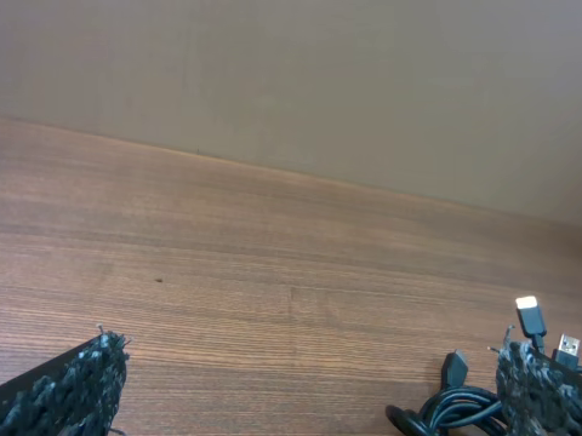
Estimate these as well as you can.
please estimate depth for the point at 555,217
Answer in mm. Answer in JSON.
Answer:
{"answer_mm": 719}
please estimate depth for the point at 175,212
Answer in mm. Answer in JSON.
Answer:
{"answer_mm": 457}
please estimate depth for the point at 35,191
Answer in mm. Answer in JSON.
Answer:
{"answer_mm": 431}
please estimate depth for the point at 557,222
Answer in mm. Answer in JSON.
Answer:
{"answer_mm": 723}
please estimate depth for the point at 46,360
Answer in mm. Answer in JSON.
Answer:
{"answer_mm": 271}
